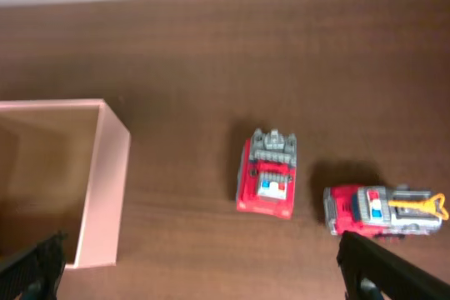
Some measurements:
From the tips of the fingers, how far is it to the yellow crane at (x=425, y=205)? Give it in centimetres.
29.4 cm
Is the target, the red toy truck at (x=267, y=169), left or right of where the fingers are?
right
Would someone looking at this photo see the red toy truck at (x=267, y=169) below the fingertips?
no
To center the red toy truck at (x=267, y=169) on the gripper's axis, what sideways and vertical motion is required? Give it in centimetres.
right by 8.4 cm, then down by 8.0 cm
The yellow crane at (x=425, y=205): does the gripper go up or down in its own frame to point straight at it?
down
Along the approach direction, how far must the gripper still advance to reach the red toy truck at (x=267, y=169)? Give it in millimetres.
203 mm
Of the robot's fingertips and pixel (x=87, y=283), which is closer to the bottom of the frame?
pixel (x=87, y=283)
